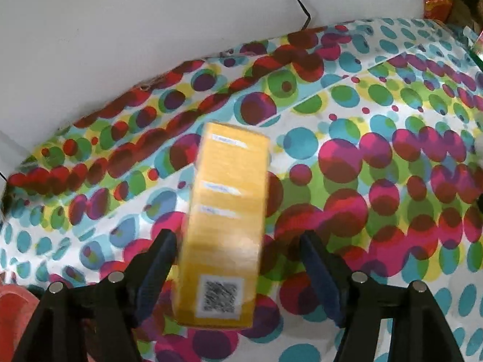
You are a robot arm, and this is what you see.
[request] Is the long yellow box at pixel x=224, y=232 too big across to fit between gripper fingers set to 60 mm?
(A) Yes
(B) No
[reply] (B) No
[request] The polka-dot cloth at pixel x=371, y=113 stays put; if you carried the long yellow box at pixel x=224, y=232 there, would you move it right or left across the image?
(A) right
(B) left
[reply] (A) right
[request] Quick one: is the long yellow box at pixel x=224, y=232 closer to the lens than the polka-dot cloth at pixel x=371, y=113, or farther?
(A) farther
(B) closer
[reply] (B) closer
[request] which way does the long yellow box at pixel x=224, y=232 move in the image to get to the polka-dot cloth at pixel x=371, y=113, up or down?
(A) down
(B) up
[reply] (B) up
